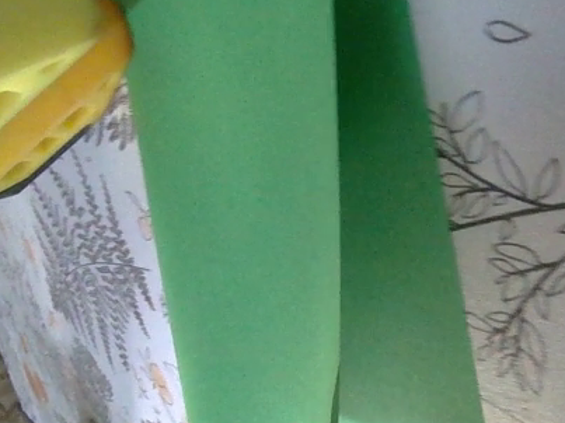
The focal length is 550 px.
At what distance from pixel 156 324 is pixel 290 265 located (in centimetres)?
9.8

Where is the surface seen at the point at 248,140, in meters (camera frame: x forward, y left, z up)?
(0.111, 0.007, 0.014)

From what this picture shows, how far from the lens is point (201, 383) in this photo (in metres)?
0.166

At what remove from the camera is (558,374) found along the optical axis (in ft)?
0.238

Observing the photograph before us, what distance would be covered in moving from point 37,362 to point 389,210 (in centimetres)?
41.5

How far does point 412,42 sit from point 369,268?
38mm

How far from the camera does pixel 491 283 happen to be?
3.06 inches

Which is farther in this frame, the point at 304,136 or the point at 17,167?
the point at 17,167

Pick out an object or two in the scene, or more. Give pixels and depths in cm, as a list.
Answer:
- paper (250, 161): 11.3 cm

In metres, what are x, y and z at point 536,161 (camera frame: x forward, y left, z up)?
(0.068, -0.032, 0.006)

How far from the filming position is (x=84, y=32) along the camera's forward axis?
0.125 m

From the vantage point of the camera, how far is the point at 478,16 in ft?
0.226

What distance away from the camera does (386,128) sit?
0.084 meters

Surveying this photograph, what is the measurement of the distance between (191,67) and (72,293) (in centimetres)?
18.8

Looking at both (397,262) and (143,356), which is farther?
(143,356)

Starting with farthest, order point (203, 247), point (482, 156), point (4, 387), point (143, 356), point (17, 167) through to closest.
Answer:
point (4, 387), point (143, 356), point (17, 167), point (203, 247), point (482, 156)

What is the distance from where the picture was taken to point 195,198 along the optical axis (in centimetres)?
13.6

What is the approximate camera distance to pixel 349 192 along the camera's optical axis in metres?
0.093
